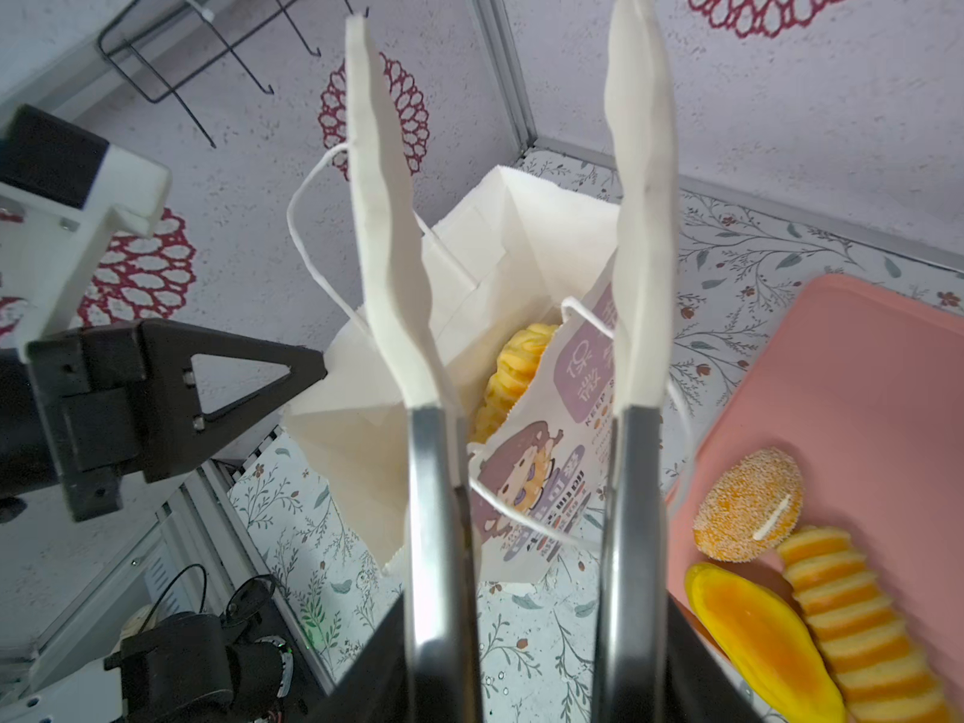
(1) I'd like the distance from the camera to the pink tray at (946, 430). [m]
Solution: That's 0.364 m.
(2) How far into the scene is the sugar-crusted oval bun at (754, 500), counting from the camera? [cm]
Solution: The sugar-crusted oval bun at (754, 500) sits about 33.6 cm away.
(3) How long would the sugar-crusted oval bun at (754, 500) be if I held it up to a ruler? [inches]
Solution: Somewhere around 4.2 in.
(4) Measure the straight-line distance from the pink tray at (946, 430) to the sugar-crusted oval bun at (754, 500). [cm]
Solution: Approximately 19.8 cm.
